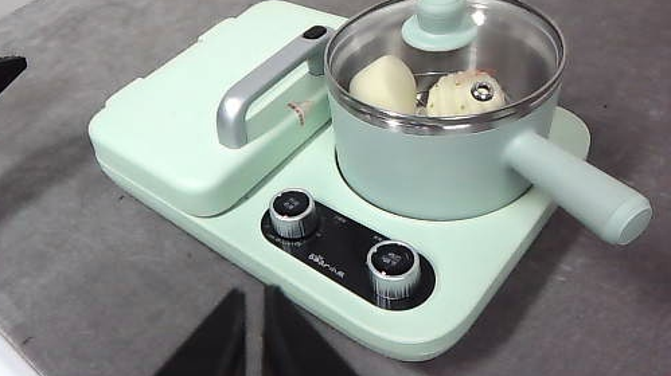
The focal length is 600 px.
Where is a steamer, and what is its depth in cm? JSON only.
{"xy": [443, 157], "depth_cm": 38.3}
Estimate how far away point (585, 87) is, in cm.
57.6
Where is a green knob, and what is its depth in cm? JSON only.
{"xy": [443, 11], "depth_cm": 38.9}
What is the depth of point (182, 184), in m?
0.456
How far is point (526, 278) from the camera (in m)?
0.440
